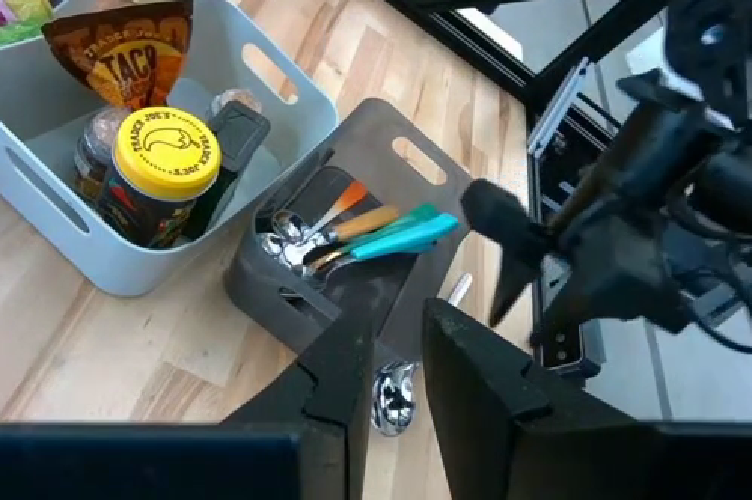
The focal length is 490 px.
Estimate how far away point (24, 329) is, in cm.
25.6
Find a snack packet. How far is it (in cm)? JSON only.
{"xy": [119, 47], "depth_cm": 25.4}
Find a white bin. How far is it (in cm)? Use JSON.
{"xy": [33, 107], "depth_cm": 28.5}
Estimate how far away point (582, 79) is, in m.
0.670
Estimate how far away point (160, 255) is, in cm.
24.3
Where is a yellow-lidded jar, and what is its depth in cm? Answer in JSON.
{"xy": [166, 155], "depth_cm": 22.8}
